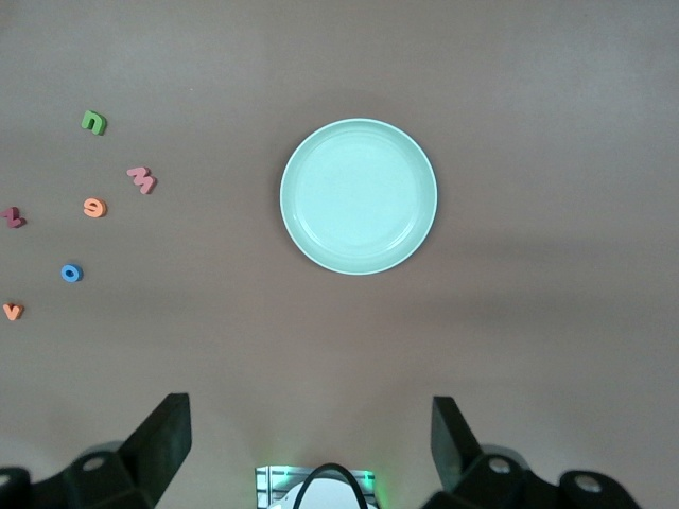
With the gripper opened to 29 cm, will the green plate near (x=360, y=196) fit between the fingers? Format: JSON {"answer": true}
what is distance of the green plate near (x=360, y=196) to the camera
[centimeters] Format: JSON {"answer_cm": 53.8}
